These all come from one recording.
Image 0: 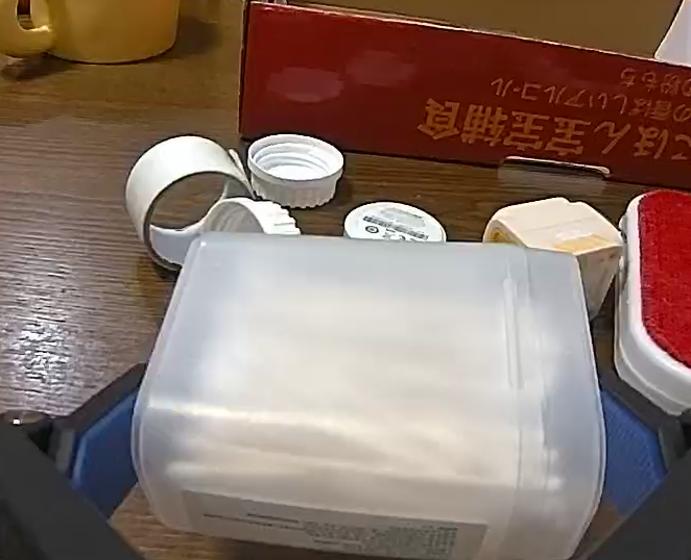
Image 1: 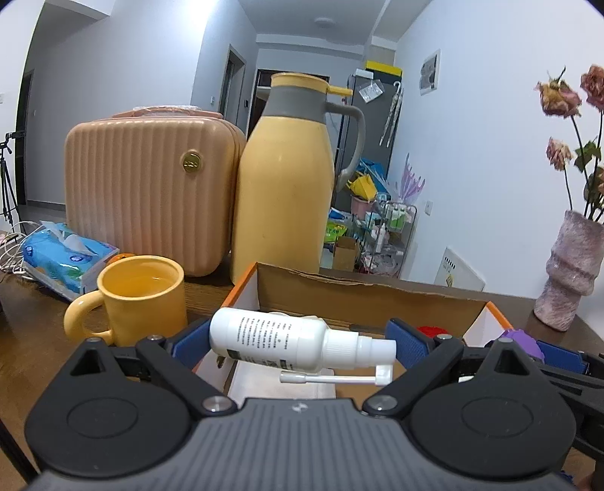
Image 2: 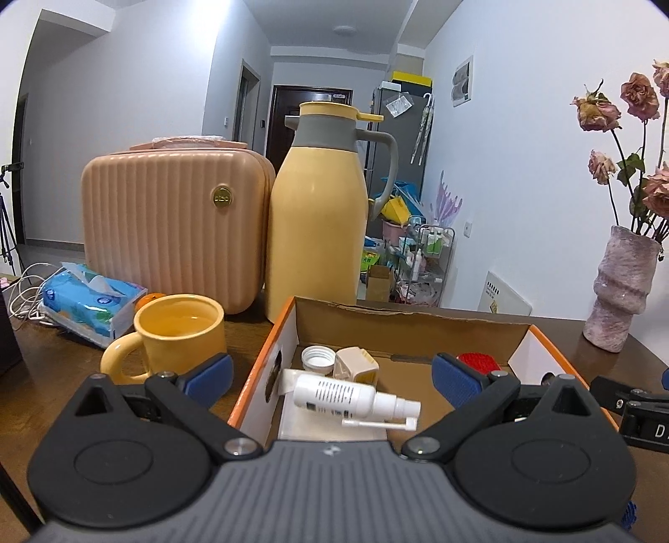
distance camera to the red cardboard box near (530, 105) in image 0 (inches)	14.1
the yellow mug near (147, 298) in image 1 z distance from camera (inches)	8.7
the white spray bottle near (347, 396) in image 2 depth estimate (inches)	8.5
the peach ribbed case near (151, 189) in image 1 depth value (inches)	13.4
